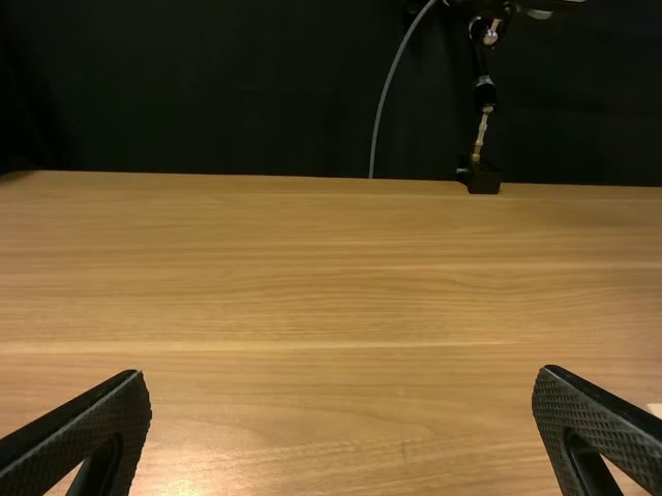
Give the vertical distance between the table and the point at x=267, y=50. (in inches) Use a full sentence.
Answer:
Measured up from the table, the point at x=267, y=50 is at 6.6 inches.
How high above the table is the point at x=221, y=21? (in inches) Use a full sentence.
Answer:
Measured up from the table, the point at x=221, y=21 is at 7.9 inches.
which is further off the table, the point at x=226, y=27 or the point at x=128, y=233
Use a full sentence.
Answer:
The one that's higher is the point at x=226, y=27.
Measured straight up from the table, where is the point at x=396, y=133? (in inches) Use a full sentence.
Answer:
Measured up from the table, the point at x=396, y=133 is at 2.1 inches.
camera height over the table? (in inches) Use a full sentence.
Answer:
The camera is 8.8 inches above the table.
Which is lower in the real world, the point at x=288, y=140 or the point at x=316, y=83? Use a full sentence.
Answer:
The one that's lower is the point at x=288, y=140.
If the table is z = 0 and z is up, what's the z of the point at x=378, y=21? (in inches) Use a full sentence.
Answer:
Relative to the table, the height of the point at x=378, y=21 is 8.3 inches.
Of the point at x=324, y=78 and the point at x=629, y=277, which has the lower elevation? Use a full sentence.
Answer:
Of the point at x=324, y=78 and the point at x=629, y=277, the point at x=629, y=277 is lower.
